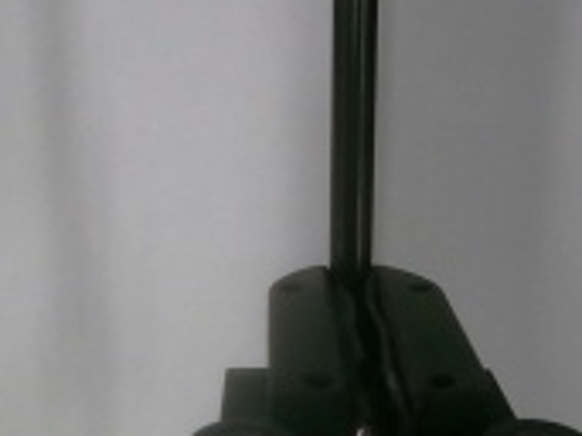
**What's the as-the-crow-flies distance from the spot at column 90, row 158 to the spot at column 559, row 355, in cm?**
Around 12.8 centimetres, point to point.

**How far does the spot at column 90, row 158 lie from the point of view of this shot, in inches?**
6.8 inches or so.

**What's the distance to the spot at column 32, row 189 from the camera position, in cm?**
It's roughly 17.2 centimetres from the lens.

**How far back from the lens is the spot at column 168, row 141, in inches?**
The camera is 6.9 inches from the spot at column 168, row 141.

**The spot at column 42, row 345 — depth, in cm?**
17.3 centimetres or so.

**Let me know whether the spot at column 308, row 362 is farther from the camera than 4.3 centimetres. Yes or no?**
Yes.

